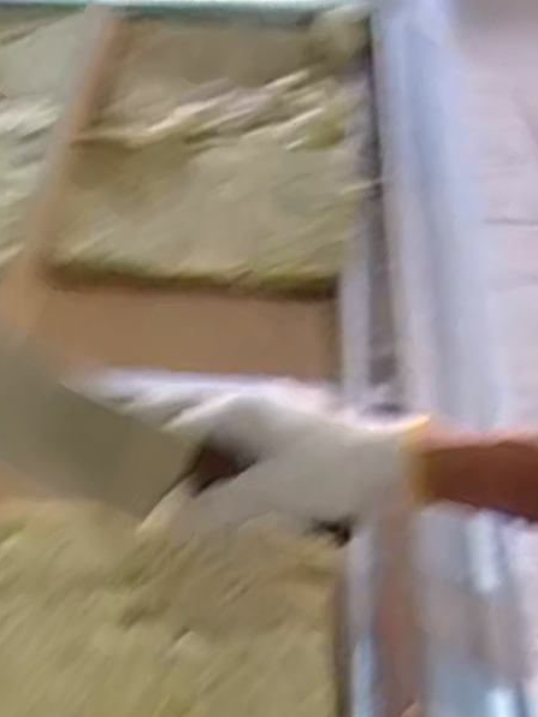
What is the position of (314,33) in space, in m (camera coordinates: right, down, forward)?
(0.051, -0.365, 1.062)

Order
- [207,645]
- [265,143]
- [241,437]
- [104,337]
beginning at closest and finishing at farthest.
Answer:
[241,437] < [207,645] < [104,337] < [265,143]

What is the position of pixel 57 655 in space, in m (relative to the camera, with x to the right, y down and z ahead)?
(-0.131, 0.183, 0.565)

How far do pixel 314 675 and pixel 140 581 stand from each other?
5.04 inches

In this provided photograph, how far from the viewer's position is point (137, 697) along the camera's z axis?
551 millimetres

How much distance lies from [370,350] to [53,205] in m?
0.351

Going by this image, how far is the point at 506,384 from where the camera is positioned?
7.120 feet

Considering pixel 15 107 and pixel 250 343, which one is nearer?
pixel 250 343

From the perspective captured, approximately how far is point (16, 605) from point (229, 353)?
0.334 metres

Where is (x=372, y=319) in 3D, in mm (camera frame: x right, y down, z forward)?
(90, -34, 818)

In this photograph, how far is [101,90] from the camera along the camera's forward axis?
105.0 cm

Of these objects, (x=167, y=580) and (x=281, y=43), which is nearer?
(x=167, y=580)

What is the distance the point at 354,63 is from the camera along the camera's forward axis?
1068 millimetres

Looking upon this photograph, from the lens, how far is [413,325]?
2174 mm

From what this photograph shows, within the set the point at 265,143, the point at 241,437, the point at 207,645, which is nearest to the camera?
the point at 241,437

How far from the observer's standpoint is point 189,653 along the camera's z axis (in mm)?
574

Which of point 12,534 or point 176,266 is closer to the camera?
point 12,534

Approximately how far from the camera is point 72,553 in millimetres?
617

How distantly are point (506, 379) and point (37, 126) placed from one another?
1.497 m

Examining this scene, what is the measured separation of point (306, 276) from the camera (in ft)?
2.748

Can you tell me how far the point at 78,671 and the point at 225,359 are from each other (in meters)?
0.357

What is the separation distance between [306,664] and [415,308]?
1.642 metres

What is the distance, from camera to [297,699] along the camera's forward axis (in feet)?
1.816
